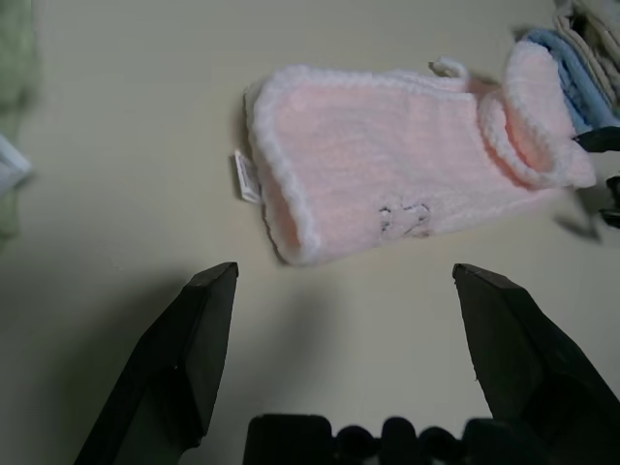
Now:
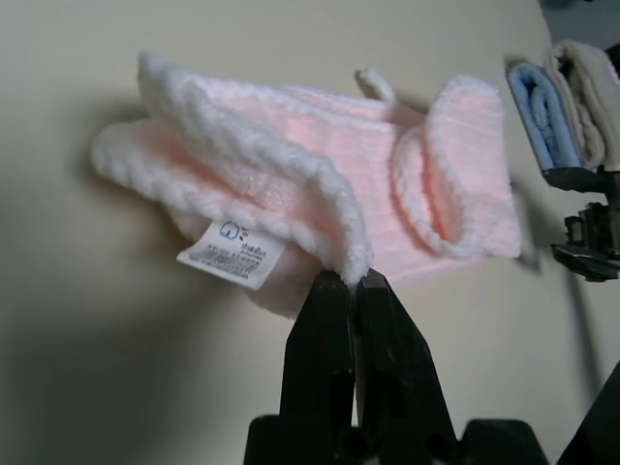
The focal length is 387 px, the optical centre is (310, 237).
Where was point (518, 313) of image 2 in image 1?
[583, 275]
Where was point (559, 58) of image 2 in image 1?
[569, 17]
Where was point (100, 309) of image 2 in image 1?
hidden
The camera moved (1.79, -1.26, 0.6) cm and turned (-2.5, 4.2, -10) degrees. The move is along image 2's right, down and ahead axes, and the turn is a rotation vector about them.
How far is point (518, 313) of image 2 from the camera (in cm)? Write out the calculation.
Same point in image 1: (583, 275)
Lens distortion: small
With the camera's turn undone = (583, 275) rotated by (2.5, -4.2, 10) degrees = (533, 299)
Parallax in x = 533 - 518 = 15 px
Pixels from centre = 533 - 310 = 223 px
Depth = (focal length * move right - pixels from centre * move ahead) / parallax = (387 * 1.79 - 223 * 0.6) / 15 = (692.73 - 133.8) / 15 = 558.93 / 15 = 37.3 cm
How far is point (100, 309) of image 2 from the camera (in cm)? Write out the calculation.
Same point in image 1: hidden, so can't triangulate
Estimated depth ~ 14.3 cm
